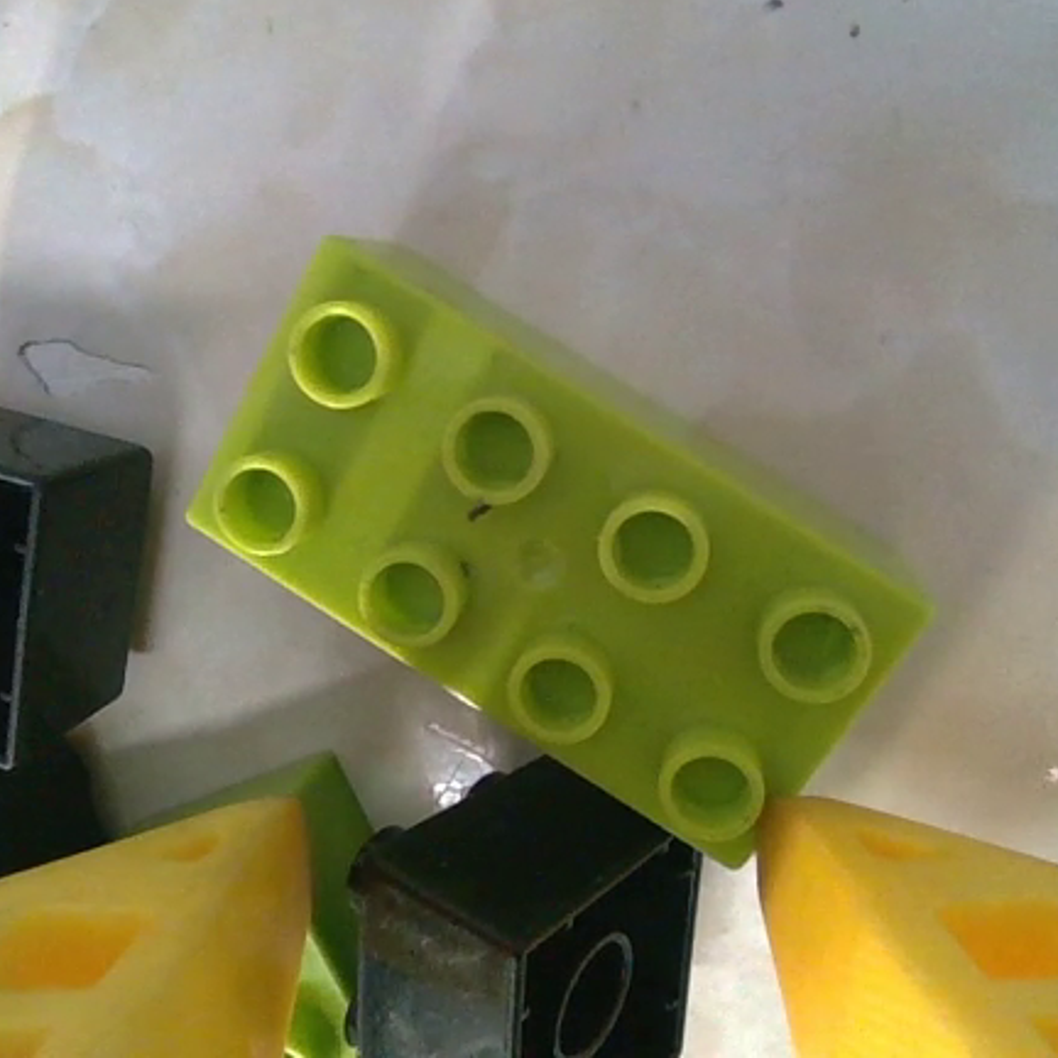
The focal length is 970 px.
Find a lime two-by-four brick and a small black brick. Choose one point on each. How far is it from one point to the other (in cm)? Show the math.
Lime two-by-four brick: pixel (562, 544), depth ≈ 8.7 cm
Small black brick: pixel (525, 924), depth ≈ 8.1 cm
Offset across the image ≈ 3.2 cm
Depth offset = 8.7 − 8.1 = 0.6 cm
Distance = √(offset across the image² + depth offset²) = √(3.2² + 0.6²) = 3.3 cm
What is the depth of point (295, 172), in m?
0.105
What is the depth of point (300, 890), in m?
0.090
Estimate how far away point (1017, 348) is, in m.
0.095
